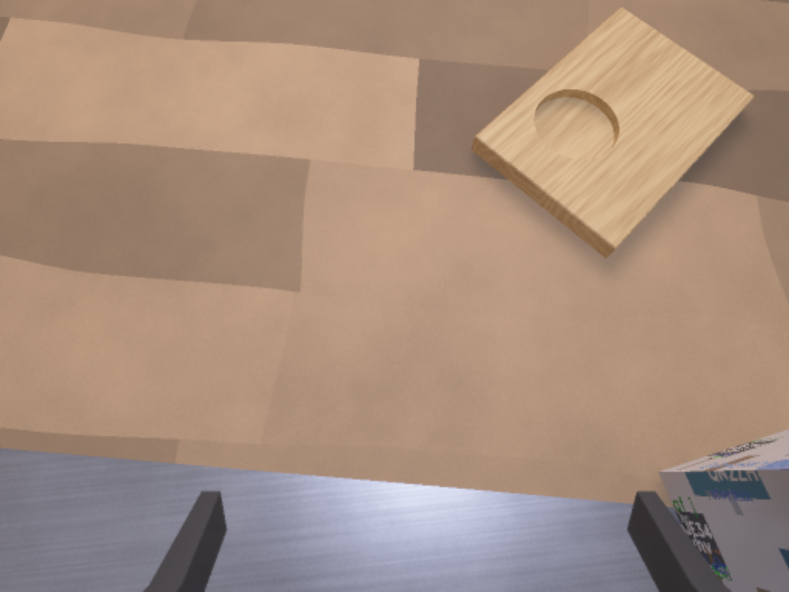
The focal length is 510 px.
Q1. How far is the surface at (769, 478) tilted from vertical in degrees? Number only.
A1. 0

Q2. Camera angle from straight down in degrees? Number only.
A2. 20

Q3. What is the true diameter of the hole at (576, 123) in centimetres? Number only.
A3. 3.4

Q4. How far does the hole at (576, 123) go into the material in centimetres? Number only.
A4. 0.5

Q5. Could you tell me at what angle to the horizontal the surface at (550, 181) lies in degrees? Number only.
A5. 0

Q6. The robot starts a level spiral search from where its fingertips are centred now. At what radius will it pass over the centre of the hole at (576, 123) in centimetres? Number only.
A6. 15.6

